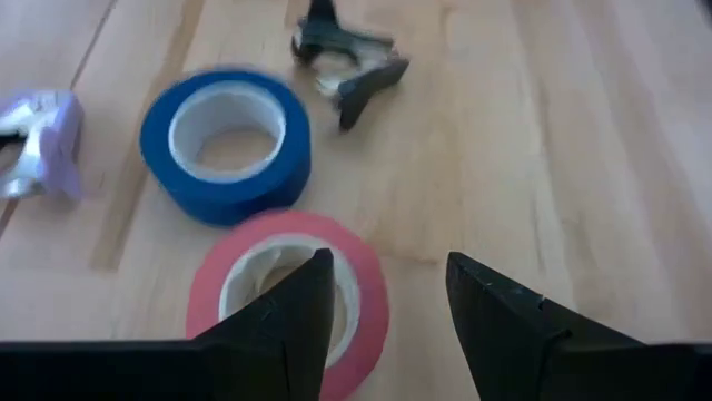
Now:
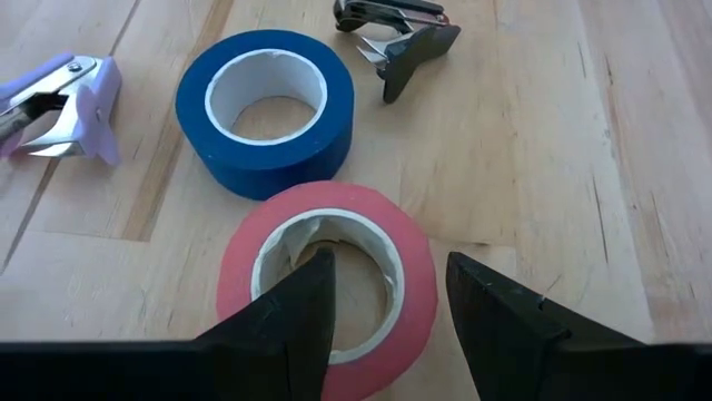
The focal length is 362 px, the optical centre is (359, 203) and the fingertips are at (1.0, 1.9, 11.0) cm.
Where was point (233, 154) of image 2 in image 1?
[197, 188]
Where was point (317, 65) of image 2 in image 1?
[276, 101]
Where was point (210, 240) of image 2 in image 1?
[178, 268]
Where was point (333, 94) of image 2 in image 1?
[290, 129]
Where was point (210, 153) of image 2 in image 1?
[175, 187]
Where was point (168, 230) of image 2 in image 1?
[136, 259]
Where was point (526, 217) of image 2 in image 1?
[472, 233]
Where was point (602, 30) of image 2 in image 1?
[536, 58]
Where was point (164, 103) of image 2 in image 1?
[127, 135]
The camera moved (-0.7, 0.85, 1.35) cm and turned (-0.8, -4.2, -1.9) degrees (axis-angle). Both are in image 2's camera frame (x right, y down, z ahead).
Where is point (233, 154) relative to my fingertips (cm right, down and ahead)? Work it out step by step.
Same point in image 1: (197, 188)
Lens distortion: small
Corrected for the turn = (197, 188) rotated by (0.8, 4.2, 1.9) degrees = (228, 179)
Parallax in y = 179 − 154 = 25 px
Pixels from centre = 179 − 203 = -24 px
Depth = (focal length × move down − pixels from centre × move ahead) / parallax = (362 × 0.85 − (-24) × 1.35) / 25 = (307.7 − (-32.4)) / 25 = 340.1 / 25 = 13.6 cm
Right of the camera = (x − centre x) × depth / focal length = (233 − 359) × 13.6 / 362 = -4.7 cm
Down from the camera = (y − centre y) × depth / focal length = (154 − 203) × 13.6 / 362 = -1.8 cm
From the fingertips = (right, down, depth) − fingertips = (-4.7, -1.8, 13.6) − (1.0, 1.9, 11.0) = (-5.7, -3.7, 2.6) cm
Between the fingers? no
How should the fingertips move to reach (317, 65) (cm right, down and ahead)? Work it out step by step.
Same point in image 1: (276, 101)
Lens distortion: small
Corrected for the turn = (276, 101) rotated by (0.8, 4.2, 1.9) degrees = (307, 95)
Parallax in y = 95 − 65 = 30 px
Pixels from centre = 95 − 203 = -108 px
Depth = (focal length × move down − pixels from centre × move ahead) / parallax = (362 × 0.85 − (-108) × 1.35) / 30 = (307.7 − (-145.8)) / 30 = 453.5 / 30 = 15.1 cm
Right of the camera = (x − centre x) × depth / focal length = (317 − 359) × 15.1 / 362 = -1.8 cm
Down from the camera = (y − centre y) × depth / focal length = (65 − 203) × 15.1 / 362 = -5.8 cm
From the fingertips = (right, down, depth) − fingertips = (-1.8, -5.8, 15.1) − (1.0, 1.9, 11.0) = (-2.8, -7.7, 4.1) cm
Between the fingers? no
